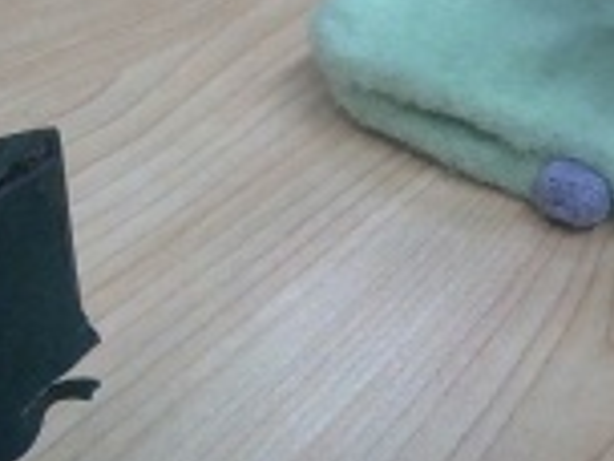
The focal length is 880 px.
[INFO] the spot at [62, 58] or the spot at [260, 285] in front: spot at [260, 285]
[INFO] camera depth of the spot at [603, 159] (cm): 16.8
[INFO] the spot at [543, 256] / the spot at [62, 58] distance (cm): 12.7
